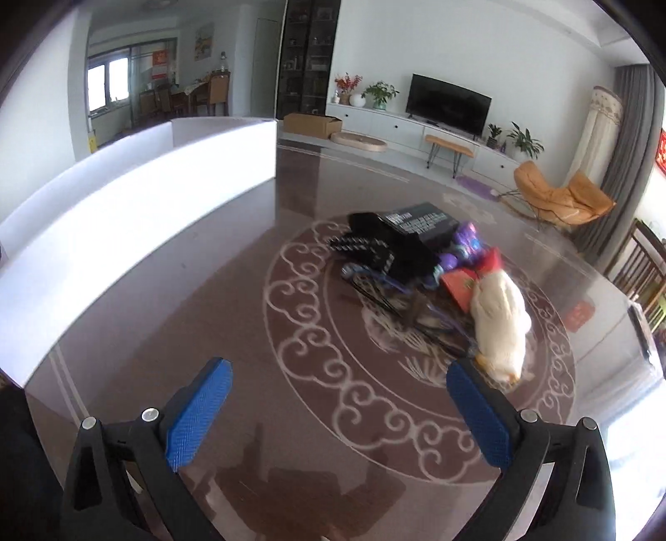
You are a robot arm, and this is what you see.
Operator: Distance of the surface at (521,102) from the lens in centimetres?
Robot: About 159.4 cm
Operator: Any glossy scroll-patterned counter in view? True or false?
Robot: True
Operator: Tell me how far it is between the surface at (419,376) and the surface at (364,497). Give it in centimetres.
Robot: About 9.5 cm
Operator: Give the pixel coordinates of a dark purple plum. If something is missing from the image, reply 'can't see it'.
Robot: can't see it
